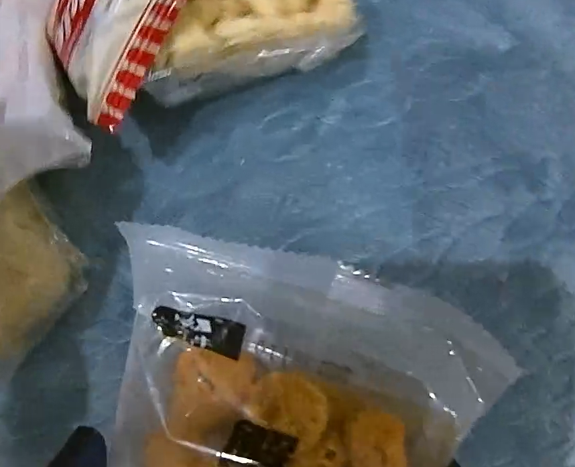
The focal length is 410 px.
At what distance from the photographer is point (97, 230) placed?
14.9 centimetres

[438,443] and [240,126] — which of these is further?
[240,126]

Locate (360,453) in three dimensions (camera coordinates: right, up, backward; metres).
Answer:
(0.018, -0.051, -0.086)

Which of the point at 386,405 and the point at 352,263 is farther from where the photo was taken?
the point at 352,263

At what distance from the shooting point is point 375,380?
9.2cm

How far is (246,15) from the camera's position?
4.37 inches

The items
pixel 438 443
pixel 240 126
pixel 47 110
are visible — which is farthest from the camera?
pixel 240 126

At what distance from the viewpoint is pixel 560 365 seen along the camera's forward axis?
0.359 ft

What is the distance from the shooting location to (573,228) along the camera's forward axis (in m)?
0.11

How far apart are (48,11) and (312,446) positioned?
0.18 metres

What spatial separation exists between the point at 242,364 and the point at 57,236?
8.2 centimetres

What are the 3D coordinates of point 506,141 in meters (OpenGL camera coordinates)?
(0.072, 0.034, -0.121)

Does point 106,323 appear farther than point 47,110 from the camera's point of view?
Yes

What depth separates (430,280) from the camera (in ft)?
0.40

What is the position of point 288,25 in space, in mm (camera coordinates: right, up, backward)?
(2, 64, -113)

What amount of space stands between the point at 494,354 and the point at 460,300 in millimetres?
20

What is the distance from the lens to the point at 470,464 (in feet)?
0.37

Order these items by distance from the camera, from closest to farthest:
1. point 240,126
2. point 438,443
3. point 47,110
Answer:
point 438,443 < point 47,110 < point 240,126

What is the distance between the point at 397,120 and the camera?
129mm

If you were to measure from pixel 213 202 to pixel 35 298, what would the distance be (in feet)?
0.24

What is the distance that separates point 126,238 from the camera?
0.471ft

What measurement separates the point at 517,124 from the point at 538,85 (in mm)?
20

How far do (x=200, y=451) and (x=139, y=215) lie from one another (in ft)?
0.29
